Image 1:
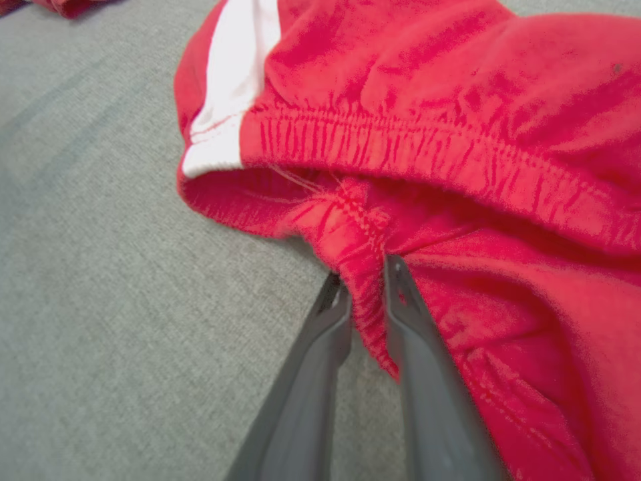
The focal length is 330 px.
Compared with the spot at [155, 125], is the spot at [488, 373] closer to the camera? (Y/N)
Y.
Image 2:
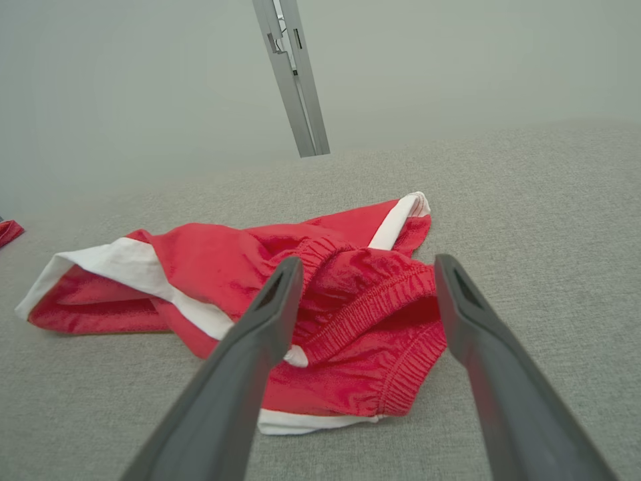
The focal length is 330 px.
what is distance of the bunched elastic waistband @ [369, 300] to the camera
18.0 cm.
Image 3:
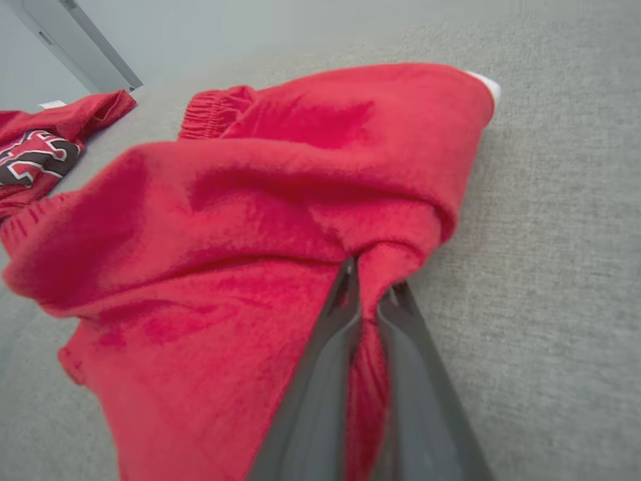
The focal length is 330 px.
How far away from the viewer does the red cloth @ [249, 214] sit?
11.4 cm.
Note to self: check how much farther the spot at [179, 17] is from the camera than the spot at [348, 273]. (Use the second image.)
46.9 cm.
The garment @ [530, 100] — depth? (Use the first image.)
8.4 cm.
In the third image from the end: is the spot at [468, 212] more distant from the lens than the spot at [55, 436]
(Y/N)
N.
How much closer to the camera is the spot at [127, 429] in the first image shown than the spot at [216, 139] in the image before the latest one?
69.1 cm.
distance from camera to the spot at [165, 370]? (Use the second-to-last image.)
24.5 cm.
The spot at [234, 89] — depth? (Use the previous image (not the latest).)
72.3 cm.
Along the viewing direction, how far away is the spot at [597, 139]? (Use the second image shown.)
35.0 cm.
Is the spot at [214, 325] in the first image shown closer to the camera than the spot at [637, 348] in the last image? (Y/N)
N.
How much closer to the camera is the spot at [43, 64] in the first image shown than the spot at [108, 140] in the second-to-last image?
61.2 cm.
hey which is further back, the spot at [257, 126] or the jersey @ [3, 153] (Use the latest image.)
The jersey @ [3, 153].
